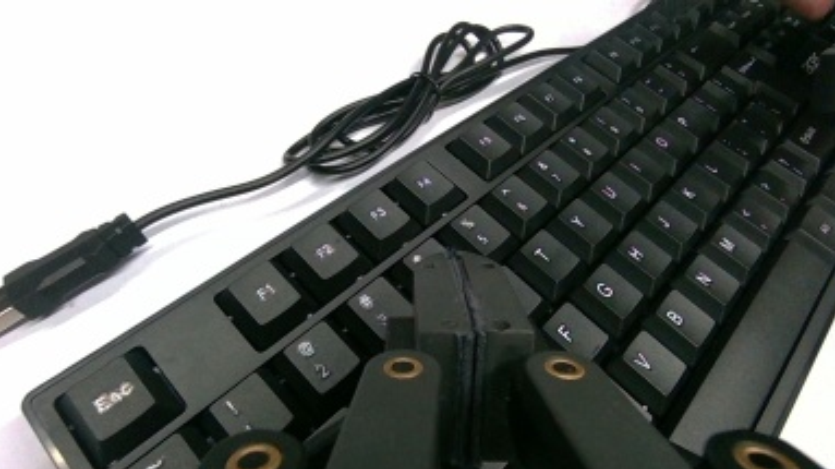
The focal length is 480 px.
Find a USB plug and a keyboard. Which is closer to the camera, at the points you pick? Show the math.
USB plug: pixel (51, 278), depth ≈ 12.3 cm
Keyboard: pixel (648, 179), depth ≈ 15.9 cm
Compare the depths: 12.3 < 15.9
Answer: USB plug
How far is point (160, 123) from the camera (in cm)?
17.2
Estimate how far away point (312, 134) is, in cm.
17.1
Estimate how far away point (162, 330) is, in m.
0.11
